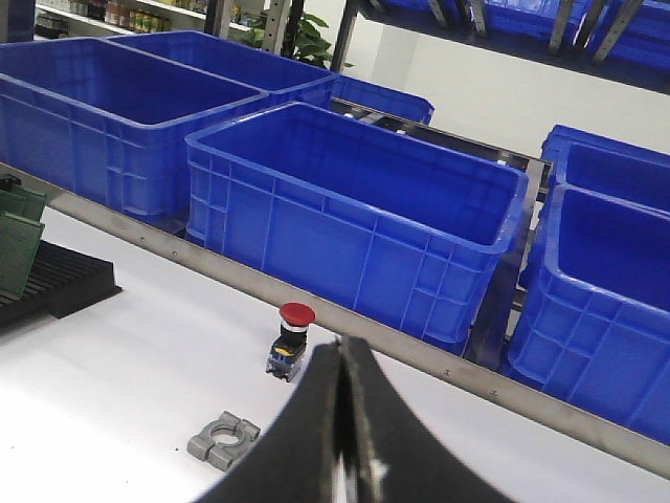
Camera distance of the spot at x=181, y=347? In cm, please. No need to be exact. ~57cm.
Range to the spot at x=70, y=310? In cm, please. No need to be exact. ~57cm.
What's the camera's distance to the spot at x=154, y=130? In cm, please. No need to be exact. ~69cm.
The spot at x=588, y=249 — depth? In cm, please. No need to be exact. ~81cm.
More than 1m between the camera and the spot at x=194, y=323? No.
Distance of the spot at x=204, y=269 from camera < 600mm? No.
